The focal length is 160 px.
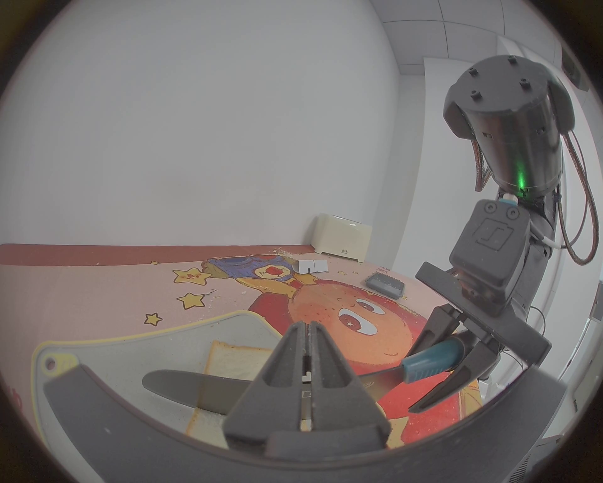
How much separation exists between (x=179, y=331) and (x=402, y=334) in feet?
1.031

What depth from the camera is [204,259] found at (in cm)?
31.5

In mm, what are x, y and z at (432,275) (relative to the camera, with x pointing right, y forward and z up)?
(99, 101, -26)

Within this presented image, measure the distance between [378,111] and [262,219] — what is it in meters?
1.148

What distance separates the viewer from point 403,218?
3.912ft

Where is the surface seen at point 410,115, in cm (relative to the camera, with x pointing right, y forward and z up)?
(99.7, 106.5, 113.7)

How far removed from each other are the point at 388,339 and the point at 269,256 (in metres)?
0.350

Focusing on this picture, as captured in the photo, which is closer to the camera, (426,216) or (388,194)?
(426,216)

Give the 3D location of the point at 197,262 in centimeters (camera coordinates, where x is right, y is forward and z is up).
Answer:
(-21.0, 29.6, -4.4)

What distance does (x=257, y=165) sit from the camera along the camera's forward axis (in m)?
0.443

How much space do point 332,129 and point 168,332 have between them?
820 mm

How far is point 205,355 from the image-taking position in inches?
4.65

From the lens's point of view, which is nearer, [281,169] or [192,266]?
[192,266]

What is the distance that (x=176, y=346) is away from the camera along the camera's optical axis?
113mm

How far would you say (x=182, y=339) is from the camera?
12.5cm

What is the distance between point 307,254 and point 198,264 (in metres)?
0.379

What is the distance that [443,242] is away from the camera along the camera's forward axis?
0.967 metres

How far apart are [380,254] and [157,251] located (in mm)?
1458

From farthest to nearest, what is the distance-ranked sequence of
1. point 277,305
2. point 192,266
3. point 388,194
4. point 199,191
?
point 388,194 > point 199,191 > point 192,266 > point 277,305

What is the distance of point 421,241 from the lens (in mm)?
1071

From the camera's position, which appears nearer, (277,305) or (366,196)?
(277,305)

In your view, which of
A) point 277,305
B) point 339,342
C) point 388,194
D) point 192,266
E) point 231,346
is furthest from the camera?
point 388,194

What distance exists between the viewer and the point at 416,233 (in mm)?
1095
